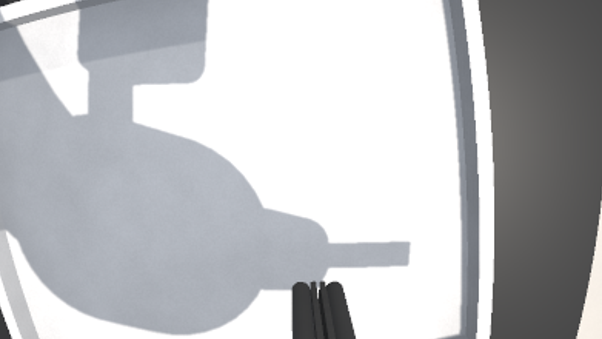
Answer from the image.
<question>What's the distance from my viewpoint to the tray seen at (233, 164)? In cm, please. Just the number.</question>
<answer>13.8</answer>
<question>What's the distance from my viewpoint to the point at (224, 245)? In cm, please. Just the number.</question>
<answer>14.4</answer>
<question>What's the distance from my viewpoint to the point at (122, 214)? In cm, please. Just the number.</question>
<answer>14.1</answer>
<question>What's the distance from my viewpoint to the point at (504, 157)? In cm, please. Just the number.</question>
<answer>14.4</answer>
<question>What's the distance from my viewpoint to the point at (57, 0)? In cm, please. Just the number.</question>
<answer>11.6</answer>
<question>What's the distance from my viewpoint to the point at (410, 213)? In cm, please. Just the number.</question>
<answer>14.3</answer>
